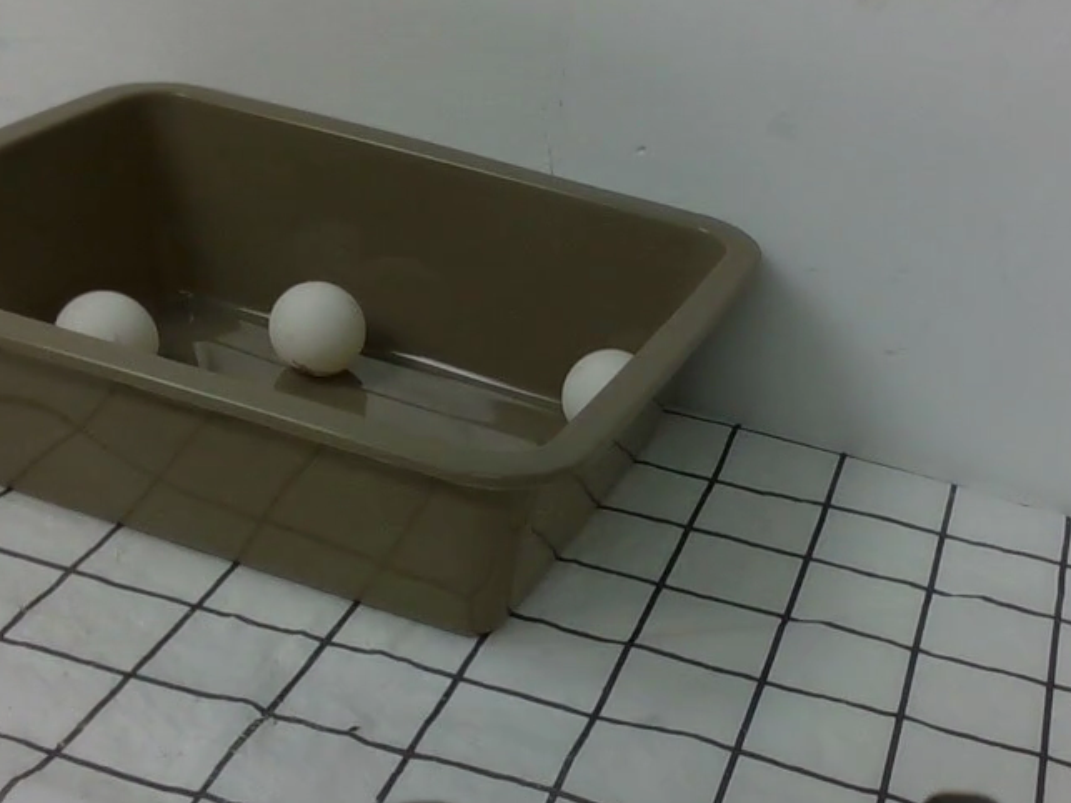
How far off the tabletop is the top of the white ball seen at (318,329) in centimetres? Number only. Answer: 3.6
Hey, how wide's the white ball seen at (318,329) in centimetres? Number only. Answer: 3.9
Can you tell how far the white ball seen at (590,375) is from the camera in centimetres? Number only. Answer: 60.9
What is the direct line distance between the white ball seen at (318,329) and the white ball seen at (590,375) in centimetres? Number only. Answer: 12.3
